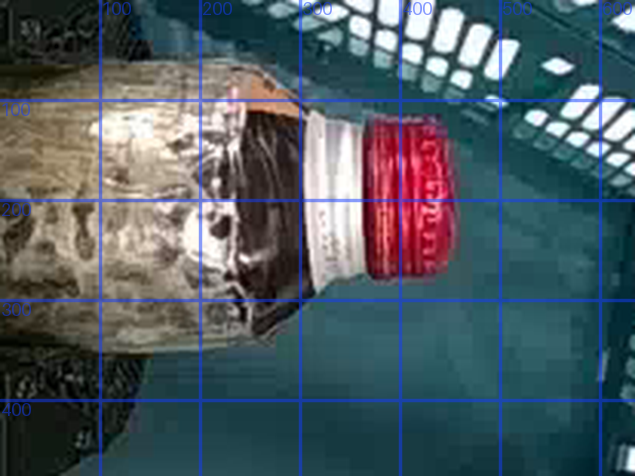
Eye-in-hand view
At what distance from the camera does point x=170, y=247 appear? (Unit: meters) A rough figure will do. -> 0.14 metres
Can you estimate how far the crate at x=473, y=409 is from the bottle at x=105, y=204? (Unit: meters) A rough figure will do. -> 0.25 metres
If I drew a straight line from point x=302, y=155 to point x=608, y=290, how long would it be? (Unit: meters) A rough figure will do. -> 0.28 metres
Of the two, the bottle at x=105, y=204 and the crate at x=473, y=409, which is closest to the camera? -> the bottle
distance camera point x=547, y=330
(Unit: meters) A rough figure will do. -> 0.35 metres
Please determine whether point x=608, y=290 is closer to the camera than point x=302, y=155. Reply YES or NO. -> NO
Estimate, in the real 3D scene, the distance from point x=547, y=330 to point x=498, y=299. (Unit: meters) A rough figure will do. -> 0.03 metres
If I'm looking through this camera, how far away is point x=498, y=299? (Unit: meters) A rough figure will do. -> 0.35 metres
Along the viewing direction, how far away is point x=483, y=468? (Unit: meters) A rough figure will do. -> 0.33 metres
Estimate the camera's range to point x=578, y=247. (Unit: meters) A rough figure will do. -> 0.36 metres
